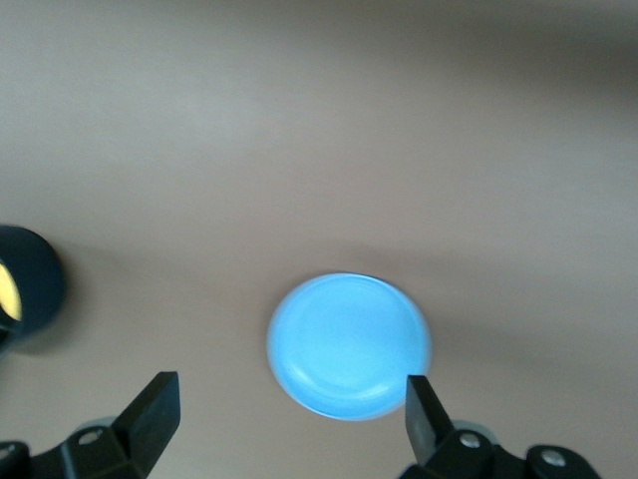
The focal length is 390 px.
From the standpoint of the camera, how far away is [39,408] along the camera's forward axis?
56.3 centimetres

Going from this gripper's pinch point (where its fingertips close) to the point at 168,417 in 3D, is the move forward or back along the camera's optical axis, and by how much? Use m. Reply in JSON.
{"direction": "back", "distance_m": 0.023}

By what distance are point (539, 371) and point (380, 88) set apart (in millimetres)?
413

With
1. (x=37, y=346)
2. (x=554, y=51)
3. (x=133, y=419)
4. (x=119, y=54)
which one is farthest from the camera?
(x=37, y=346)

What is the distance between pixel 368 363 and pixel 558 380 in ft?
0.812

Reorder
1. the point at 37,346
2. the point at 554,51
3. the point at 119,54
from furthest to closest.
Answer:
the point at 37,346 → the point at 119,54 → the point at 554,51

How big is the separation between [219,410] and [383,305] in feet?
0.906

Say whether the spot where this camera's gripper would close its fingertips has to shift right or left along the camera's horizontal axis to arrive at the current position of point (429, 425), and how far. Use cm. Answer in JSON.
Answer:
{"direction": "right", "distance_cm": 4.3}

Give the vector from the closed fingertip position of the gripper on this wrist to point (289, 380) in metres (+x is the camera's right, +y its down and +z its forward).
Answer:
(-0.032, 0.126, 0.349)

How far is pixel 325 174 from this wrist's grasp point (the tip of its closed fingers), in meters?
0.346

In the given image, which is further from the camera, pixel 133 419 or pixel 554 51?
pixel 554 51

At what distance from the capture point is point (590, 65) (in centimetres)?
43.7

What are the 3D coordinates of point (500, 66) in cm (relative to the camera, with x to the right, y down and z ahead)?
(20.8, -20.3, 44.4)

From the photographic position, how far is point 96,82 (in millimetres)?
482

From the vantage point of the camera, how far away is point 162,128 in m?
0.485

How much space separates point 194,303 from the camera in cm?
51.9

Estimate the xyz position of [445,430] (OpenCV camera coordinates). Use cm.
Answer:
(3.6, 5.6, 11.3)

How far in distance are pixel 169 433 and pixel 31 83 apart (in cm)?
54.4

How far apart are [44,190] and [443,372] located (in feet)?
1.913

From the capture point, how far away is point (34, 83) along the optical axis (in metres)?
0.488

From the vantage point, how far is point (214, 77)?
0.470m

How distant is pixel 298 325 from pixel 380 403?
0.486 feet

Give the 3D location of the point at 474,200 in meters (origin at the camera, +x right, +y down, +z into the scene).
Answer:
(0.186, -0.050, 0.470)

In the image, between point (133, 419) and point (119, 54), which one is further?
point (119, 54)

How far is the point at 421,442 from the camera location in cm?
12.5

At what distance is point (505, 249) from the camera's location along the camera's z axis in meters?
0.476

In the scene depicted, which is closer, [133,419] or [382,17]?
[133,419]
